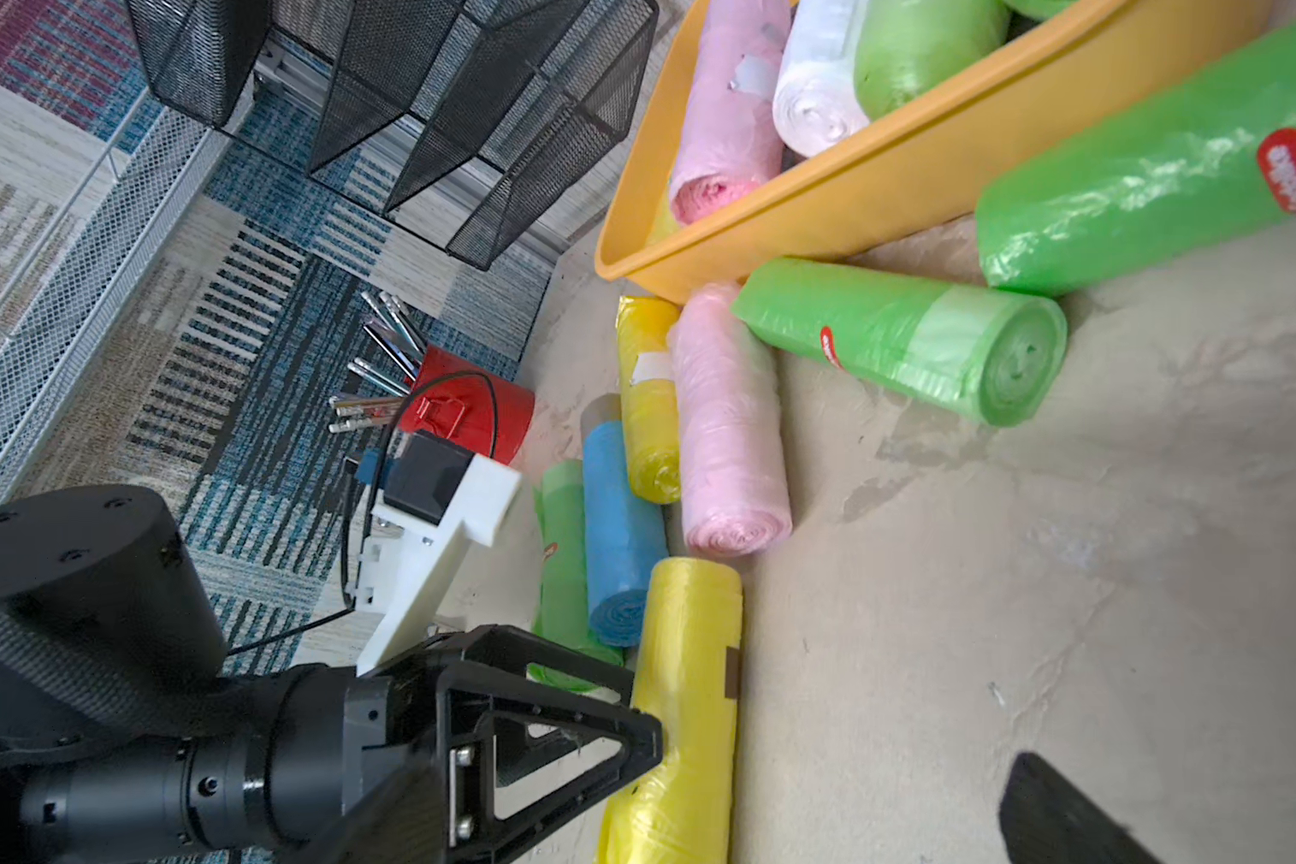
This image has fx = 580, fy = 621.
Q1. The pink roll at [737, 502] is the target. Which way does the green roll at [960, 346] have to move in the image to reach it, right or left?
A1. Left.

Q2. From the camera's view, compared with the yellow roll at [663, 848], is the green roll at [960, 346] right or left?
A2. Right.

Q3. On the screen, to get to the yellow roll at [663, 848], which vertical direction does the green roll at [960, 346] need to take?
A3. Down.

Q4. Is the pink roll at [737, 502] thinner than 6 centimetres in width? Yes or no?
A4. Yes.

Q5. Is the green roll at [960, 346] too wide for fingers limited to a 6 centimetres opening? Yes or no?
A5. No.

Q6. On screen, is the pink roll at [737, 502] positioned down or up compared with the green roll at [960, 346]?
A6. Down.

